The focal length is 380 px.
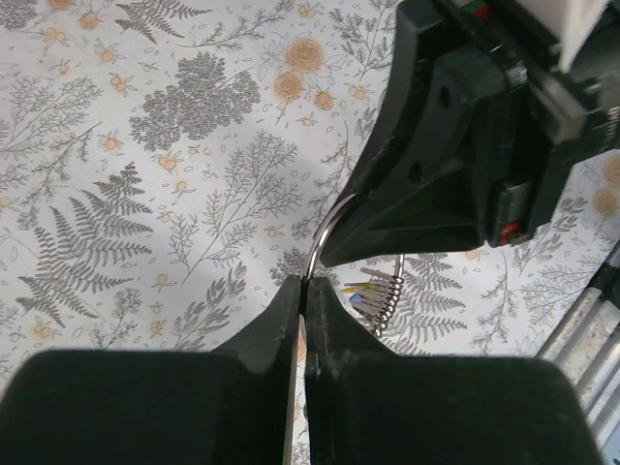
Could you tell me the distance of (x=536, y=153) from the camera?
12.7 centimetres

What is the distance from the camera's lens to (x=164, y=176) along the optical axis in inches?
13.94

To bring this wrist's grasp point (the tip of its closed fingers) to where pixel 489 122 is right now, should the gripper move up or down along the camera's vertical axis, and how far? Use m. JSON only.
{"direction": "up", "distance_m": 0.053}

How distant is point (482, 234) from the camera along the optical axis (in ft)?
0.557

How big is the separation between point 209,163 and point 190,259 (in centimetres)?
9.3

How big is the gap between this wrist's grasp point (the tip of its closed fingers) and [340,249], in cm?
4.3

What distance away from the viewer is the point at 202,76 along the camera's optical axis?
1.234ft

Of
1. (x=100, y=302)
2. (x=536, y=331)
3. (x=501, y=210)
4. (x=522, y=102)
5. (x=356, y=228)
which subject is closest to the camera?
(x=522, y=102)

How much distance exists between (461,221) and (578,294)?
28.7 centimetres

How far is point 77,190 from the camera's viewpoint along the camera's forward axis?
0.345 metres

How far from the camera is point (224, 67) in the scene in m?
0.380

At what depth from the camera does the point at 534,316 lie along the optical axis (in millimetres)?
358

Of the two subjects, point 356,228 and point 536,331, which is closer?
point 356,228

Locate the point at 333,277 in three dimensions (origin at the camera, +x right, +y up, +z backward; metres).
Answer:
(0.020, -0.037, -0.350)

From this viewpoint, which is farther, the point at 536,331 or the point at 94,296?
the point at 536,331

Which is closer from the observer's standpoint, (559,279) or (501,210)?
(501,210)

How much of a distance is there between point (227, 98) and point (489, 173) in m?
0.306

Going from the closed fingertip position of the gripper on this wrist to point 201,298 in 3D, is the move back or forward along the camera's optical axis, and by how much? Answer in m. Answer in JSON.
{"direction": "forward", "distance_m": 0.187}

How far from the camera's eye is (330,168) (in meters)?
0.369

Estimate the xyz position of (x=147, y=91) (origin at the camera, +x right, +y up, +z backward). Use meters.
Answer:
(-0.162, 0.144, -0.368)

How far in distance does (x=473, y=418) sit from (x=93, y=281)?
0.367 m

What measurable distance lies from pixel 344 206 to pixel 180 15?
1.100 feet

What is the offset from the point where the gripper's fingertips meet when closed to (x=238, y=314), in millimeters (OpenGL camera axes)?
(-62, -50, -188)

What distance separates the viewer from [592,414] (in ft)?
1.134

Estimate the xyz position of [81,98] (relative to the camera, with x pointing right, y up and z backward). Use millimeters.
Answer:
(-224, 135, -362)

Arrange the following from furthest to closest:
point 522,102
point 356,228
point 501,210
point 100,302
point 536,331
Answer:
point 536,331
point 100,302
point 356,228
point 501,210
point 522,102

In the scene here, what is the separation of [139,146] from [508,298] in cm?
38.1
